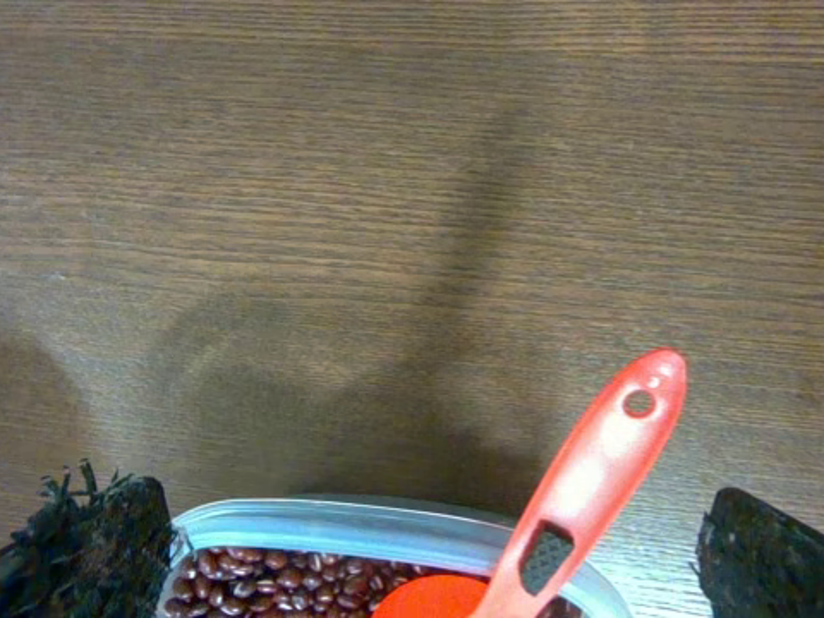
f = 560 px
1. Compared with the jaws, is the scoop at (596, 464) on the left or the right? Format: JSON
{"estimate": "right"}
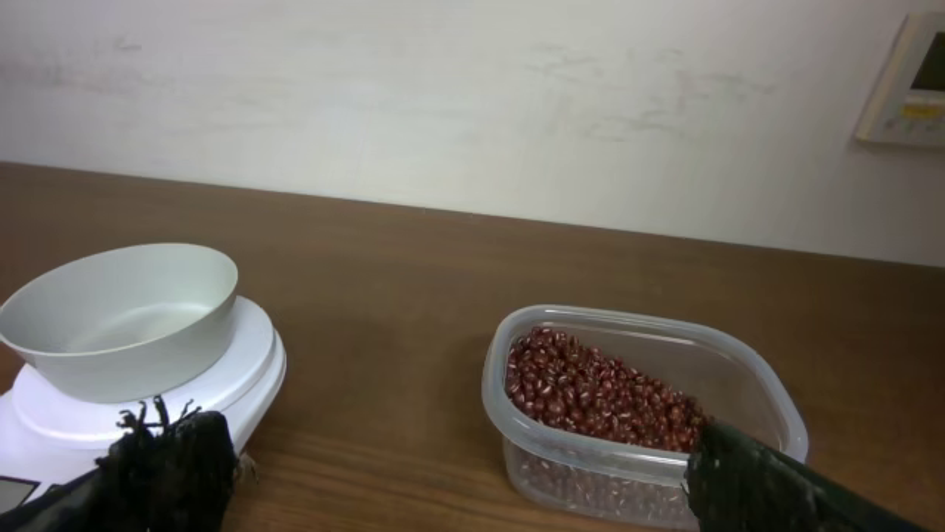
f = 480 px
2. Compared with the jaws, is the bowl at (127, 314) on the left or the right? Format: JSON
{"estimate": "left"}
